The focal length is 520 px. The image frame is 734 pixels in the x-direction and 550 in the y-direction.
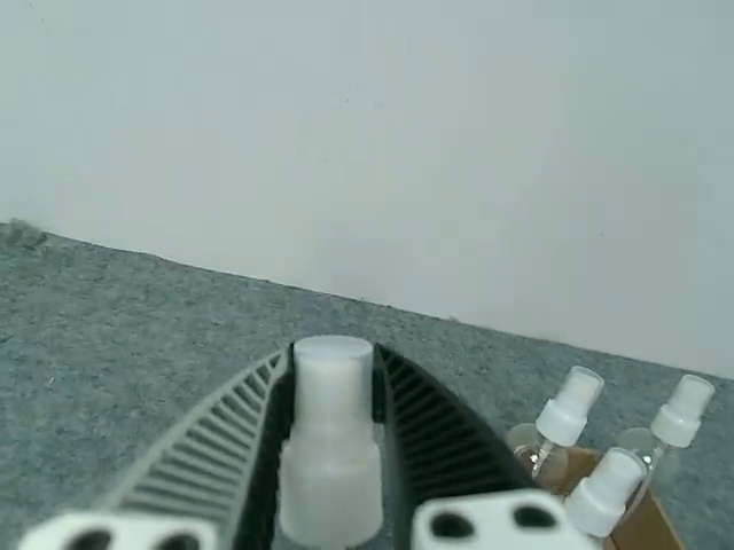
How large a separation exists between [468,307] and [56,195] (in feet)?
1.19

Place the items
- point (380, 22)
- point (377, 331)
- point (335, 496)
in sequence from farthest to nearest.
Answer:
point (377, 331) > point (380, 22) > point (335, 496)

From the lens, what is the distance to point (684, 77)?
0.38 metres

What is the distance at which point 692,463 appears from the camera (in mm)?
435

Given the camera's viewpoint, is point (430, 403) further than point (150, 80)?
No

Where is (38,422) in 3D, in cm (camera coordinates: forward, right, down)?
(29.5, -18.7, 8.1)

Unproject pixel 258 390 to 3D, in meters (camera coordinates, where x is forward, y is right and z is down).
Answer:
(0.109, -0.023, 0.023)

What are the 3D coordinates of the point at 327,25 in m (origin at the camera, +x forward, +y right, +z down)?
(0.356, -0.027, -0.175)

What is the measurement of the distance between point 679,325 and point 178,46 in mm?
515

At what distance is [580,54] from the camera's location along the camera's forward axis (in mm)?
373

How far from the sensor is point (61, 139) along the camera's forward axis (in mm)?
390

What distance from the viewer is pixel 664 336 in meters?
0.53

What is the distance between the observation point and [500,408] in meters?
0.41

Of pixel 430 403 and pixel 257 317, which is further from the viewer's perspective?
pixel 257 317

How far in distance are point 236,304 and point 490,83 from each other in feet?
0.84

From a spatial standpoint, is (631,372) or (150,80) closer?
(150,80)

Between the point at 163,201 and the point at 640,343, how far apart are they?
1.550 ft

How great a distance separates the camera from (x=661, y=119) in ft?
1.32

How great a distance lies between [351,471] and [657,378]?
48.1cm

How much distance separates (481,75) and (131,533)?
1.240 feet

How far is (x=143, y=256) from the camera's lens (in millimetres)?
422

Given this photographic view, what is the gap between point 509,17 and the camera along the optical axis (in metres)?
0.36

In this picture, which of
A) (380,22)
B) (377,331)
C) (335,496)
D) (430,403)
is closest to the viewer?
(430,403)
